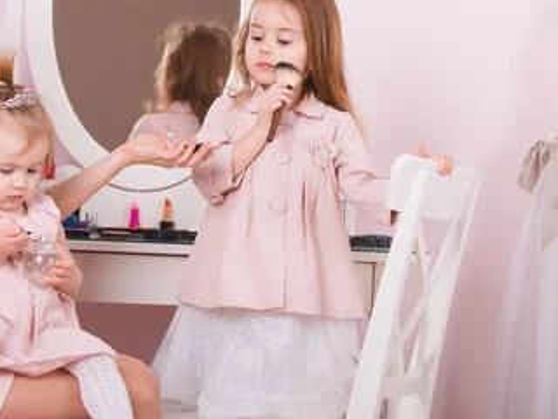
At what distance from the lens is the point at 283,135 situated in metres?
2.72

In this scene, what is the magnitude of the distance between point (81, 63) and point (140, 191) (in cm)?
36

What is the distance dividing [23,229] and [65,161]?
114 cm

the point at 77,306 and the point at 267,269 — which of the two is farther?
the point at 77,306

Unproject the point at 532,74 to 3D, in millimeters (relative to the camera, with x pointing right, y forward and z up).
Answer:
(636, 3455, 339)

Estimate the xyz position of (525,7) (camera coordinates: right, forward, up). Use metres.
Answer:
(0.62, 3.47, 0.51)

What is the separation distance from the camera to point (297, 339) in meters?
2.59

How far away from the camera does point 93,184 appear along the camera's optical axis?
2.66 metres

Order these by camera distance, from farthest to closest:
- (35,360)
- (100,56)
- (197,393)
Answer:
(100,56) > (197,393) > (35,360)

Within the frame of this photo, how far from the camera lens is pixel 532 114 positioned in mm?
3452

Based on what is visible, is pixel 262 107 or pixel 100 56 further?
pixel 100 56

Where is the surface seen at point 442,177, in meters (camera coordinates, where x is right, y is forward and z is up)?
(0.30, 2.54, 0.06)

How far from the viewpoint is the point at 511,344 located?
3.20 m

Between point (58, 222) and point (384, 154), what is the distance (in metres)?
1.24

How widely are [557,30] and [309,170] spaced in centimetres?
105

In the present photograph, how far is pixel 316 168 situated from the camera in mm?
2690

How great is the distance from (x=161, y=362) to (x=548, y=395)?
951 mm

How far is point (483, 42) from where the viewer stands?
11.5 feet

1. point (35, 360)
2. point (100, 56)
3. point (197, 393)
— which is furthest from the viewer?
point (100, 56)

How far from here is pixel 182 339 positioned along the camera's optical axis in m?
2.69

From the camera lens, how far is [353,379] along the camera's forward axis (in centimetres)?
260

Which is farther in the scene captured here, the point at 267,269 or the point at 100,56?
the point at 100,56

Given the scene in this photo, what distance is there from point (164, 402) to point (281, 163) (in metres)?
0.51
